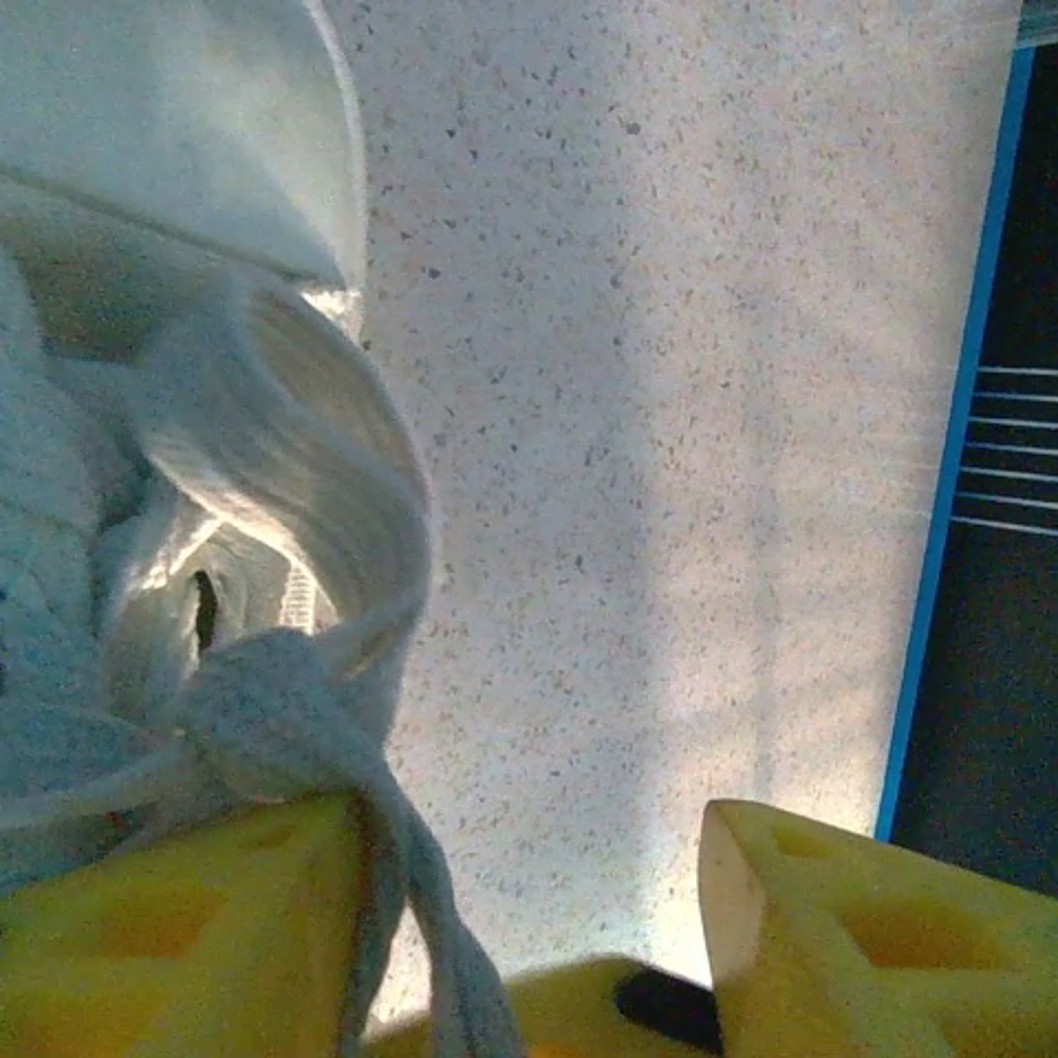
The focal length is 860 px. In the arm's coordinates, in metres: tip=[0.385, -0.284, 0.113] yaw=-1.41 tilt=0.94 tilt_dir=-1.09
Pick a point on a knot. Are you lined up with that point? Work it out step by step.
Knot: at (267, 717)
Going straight down, the gripper lands at: (98, 643)
Offset right in the image ≈ -0.020 m (measured in the arm's xy plane; from this camera angle, the point appears right of the landing spot)
Offset up in the image ≈ 0.018 m (measured in the arm's xy plane; from this camera angle, the point appears below the landing spot)
Image right, in the arm's axes = (cos(yaw), sin(yaw)) = (cos(-1.41), sin(-1.41)) = (0.160, -0.987)
Image up, in the arm's axes = (-sin(yaw), cos(yaw)) = (0.987, 0.160)
Move = offset right × image right + offset up × image up = -0.020 × (0.160, -0.987) + 0.018 × (0.987, 0.160) = (0.015, 0.023) m
Goal = tip + move = (0.385, -0.284) + (0.015, 0.023) = (0.400, -0.261) m
Length of the move = √(0.015² + 0.023²) = 0.027 m
Lined up (within 0.02 m)? 0.027 ≥ 0.02, so no
